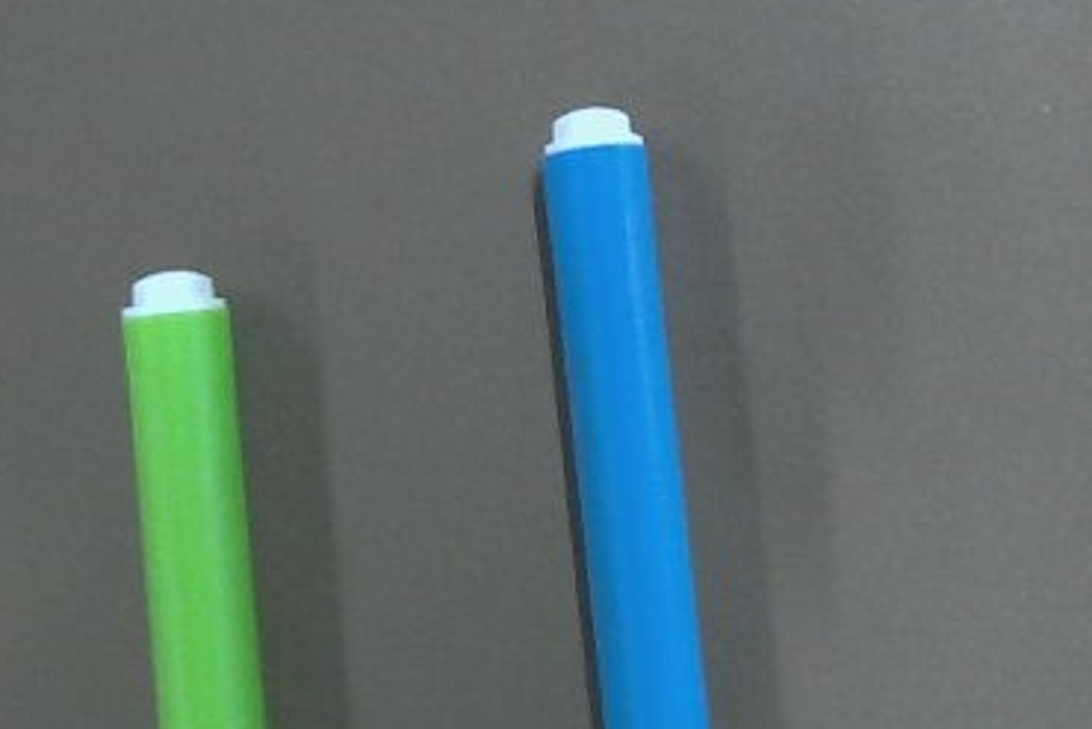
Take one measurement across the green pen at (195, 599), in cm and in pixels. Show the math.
Actual size ~ 1.5 cm
Endpoints: (147, 604), (253, 594)
Apparent size = sqrt((253 - 147)**2 + (604 - 594)**2) = 106 px
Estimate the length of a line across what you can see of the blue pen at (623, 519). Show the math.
Actual size ~ 1.5 cm
Endpoints: (583, 524), (682, 513)
Apparent size = sqrt((682 - 583)**2 + (524 - 513)**2) = 100 px
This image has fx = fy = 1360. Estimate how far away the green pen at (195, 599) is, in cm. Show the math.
Depth = focal length * actual size / apparent size = 1360 * 1.5 / 106 = 19.2 cm
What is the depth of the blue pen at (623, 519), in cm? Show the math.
Depth = focal length * actual size / apparent size = 1360 * 1.5 / 100 = 20.4 cm
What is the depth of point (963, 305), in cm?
21.2
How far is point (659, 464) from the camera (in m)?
0.202
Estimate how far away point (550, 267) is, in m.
0.214
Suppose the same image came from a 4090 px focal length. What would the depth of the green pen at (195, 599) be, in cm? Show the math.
Depth = focal length * actual size / apparent size = 4090 * 1.5 / 106 = 57.9 cm
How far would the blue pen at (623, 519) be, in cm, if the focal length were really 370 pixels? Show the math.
Depth = focal length * actual size / apparent size = 370 * 1.5 / 100 = 5.5 cm
